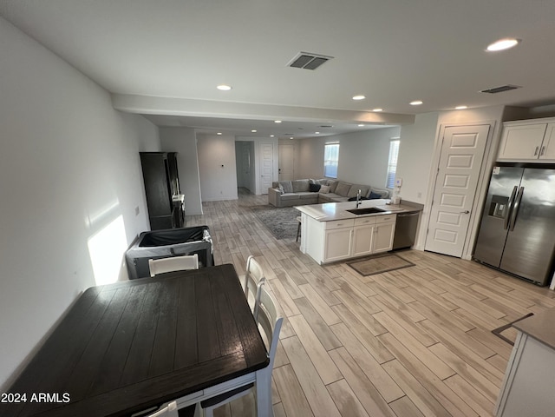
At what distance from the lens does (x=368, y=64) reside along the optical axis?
168cm

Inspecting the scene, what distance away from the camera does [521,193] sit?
3.02 metres

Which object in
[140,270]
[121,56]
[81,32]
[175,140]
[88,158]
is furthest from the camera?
[175,140]

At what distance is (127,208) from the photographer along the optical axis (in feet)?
8.73

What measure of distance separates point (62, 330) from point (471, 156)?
518cm

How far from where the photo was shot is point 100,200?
1.96m

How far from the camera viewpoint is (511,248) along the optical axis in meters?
3.21

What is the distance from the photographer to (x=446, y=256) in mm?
3926

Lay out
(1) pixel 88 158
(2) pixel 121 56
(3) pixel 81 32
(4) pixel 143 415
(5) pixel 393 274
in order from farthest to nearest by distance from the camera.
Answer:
(5) pixel 393 274 → (1) pixel 88 158 → (2) pixel 121 56 → (3) pixel 81 32 → (4) pixel 143 415

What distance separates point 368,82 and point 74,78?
2.50m

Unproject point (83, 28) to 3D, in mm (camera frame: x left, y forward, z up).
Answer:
(1053, 1178, 978)

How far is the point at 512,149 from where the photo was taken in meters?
3.16

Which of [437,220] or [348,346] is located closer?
[348,346]

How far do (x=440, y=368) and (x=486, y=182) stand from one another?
3038 mm

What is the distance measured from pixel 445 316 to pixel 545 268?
1.83 meters

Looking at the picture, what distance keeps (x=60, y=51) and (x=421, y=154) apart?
4.84m

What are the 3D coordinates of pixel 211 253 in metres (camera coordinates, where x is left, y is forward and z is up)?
(0.87, 2.84, -0.58)

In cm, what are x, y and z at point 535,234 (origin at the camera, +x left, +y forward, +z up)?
(-353, 296, -35)

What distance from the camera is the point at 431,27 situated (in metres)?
1.17

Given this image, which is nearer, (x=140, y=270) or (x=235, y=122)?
(x=140, y=270)

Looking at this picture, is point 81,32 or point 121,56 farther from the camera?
point 121,56

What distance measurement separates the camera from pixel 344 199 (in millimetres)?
6828

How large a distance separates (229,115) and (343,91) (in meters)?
1.54
